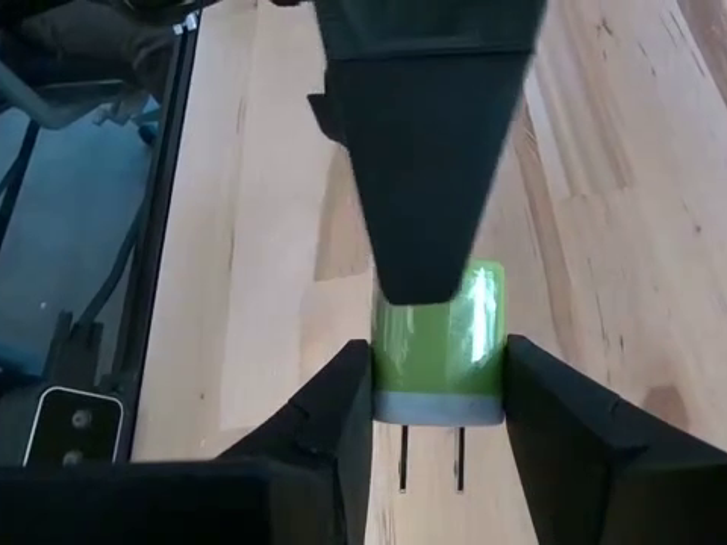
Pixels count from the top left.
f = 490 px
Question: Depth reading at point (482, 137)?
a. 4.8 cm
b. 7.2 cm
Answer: b

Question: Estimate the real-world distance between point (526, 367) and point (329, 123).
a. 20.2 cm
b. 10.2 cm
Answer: b

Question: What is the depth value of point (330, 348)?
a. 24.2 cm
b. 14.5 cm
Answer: a

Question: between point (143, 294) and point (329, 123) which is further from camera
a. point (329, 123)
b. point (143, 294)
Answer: b

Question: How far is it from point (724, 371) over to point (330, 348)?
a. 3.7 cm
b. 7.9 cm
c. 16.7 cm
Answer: c

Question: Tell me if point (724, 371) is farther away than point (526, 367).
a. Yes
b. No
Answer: a

